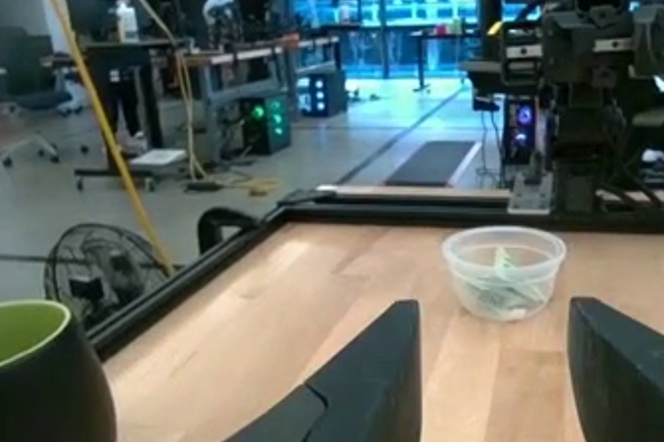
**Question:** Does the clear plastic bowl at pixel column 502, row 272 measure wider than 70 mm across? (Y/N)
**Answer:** Y

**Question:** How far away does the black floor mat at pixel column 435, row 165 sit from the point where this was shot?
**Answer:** Somewhere near 4354 mm.

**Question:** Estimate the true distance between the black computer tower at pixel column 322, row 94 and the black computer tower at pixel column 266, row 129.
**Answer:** That's roughly 756 mm.

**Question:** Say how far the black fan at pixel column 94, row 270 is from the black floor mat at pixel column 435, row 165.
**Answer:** roughly 2756 mm

